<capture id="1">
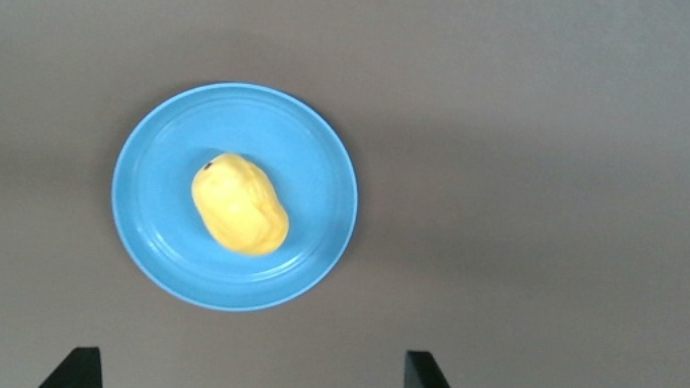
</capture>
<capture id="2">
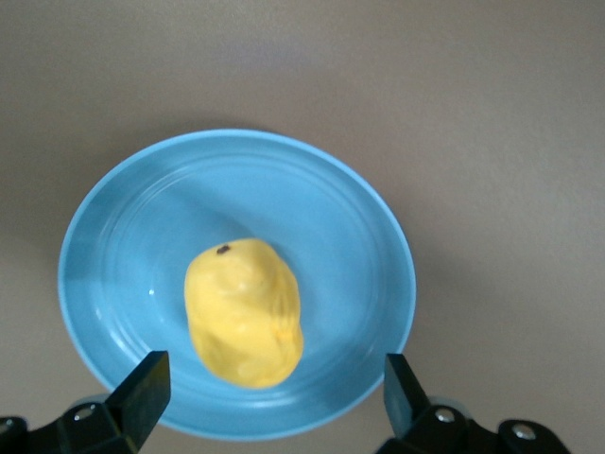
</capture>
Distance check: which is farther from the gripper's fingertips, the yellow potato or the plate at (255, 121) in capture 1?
the plate
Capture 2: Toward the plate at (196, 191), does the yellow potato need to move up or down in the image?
up
